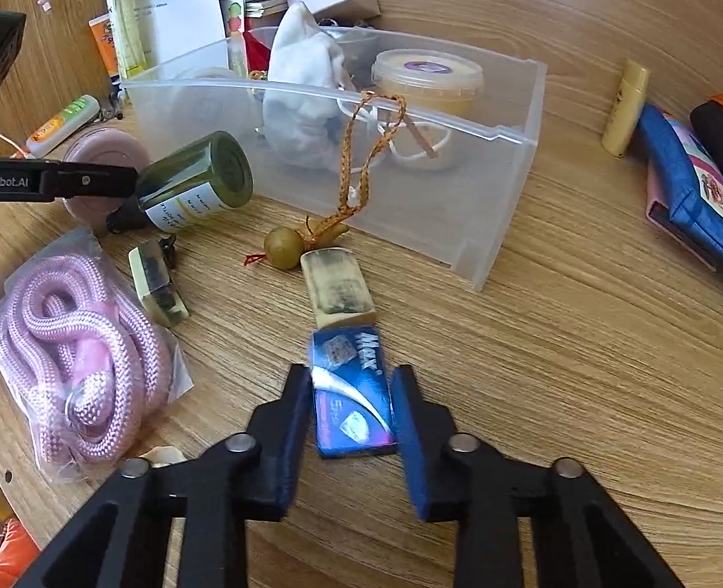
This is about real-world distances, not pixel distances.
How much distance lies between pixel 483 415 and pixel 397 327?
0.051 meters

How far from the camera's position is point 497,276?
16.8 centimetres

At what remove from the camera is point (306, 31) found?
16.2 cm

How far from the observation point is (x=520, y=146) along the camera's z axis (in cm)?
10.2

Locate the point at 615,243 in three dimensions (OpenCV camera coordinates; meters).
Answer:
(0.169, -0.033, 0.189)

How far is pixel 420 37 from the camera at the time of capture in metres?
0.213

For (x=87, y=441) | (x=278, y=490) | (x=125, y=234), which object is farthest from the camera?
(x=125, y=234)

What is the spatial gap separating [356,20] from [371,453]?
0.398 metres

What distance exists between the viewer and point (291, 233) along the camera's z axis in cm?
15.6

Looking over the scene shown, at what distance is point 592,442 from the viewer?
0.113 m

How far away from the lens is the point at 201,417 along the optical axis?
4.70 inches

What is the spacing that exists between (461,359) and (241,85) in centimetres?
15.7

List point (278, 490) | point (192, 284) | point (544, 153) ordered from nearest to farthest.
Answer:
point (278, 490), point (192, 284), point (544, 153)

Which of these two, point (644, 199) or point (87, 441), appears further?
point (644, 199)

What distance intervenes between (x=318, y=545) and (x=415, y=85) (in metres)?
0.209

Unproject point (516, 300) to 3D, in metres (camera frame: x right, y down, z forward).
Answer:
(0.074, 0.003, 0.158)

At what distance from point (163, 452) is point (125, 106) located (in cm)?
44.1

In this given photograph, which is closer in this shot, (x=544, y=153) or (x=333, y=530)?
(x=333, y=530)

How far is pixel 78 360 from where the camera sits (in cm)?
10.6

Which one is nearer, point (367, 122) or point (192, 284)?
point (367, 122)

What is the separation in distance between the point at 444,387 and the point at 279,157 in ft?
0.438

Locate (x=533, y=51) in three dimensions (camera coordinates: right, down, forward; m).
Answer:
(0.183, -0.252, 0.274)

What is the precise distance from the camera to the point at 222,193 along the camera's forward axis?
15.1 cm
